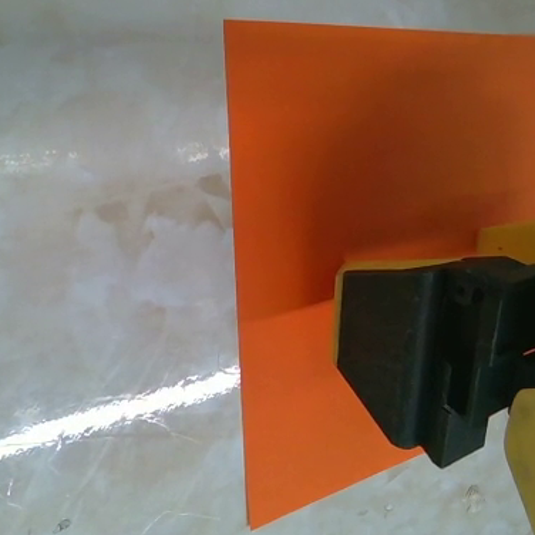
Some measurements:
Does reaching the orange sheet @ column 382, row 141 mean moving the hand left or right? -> Right
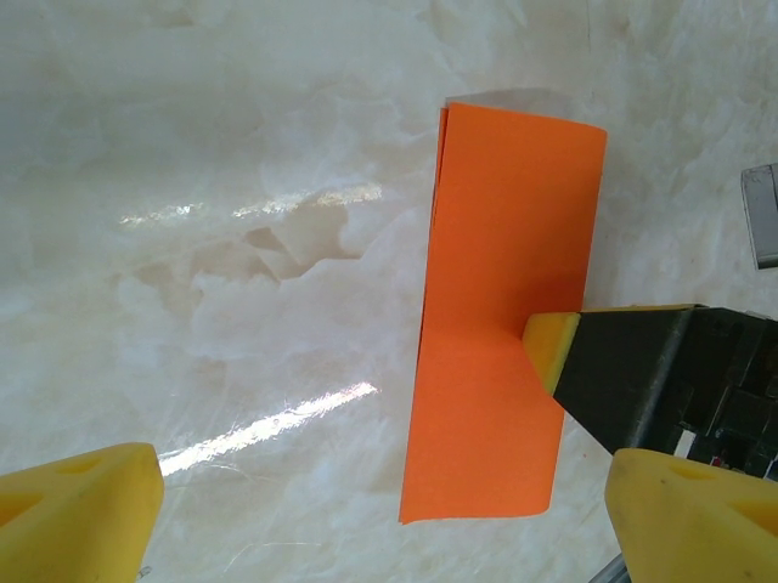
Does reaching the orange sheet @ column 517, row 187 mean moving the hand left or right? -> Right
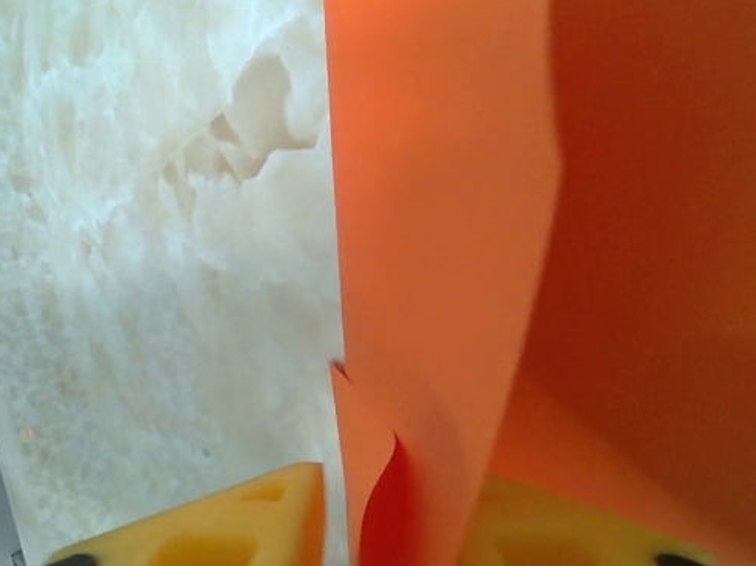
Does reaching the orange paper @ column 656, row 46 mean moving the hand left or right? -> Right
